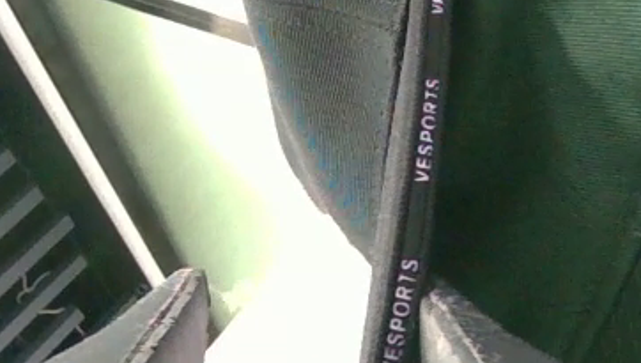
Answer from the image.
Would you say the dark green cap near <588, 64> lies more than 0.28ft from where the camera is? -> yes
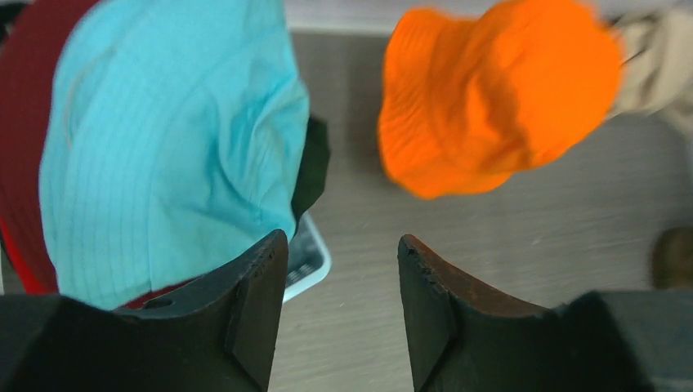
Would you say the teal bucket hat near <163, 147> lies more than 2ft from where the camera is? -> no
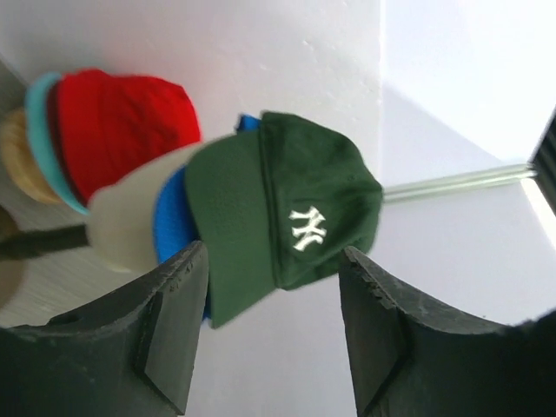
Would you say the red bucket hat near <116, 122> lies more than 3ft from where the camera is? -> no
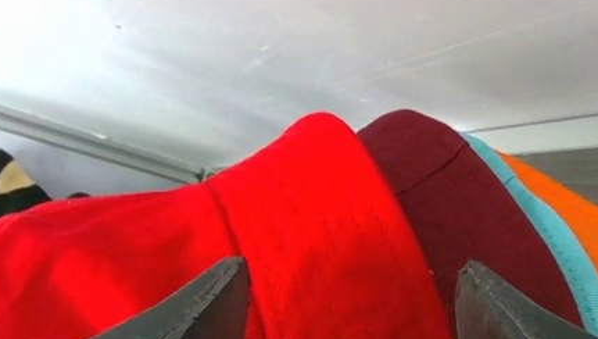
Would you say the red hat near <335, 300> lies more than 0.4ft from where the camera is? -> yes
